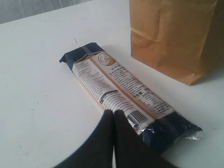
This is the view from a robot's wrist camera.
Does the noodle packet @ [122, 91] lie left or right of the jaws? Format: JSON

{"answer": "right"}

How far is the noodle packet @ [122, 91] beyond where the jaws currently end, along the gripper axis (cm)? Format: JSON

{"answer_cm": 14.5}

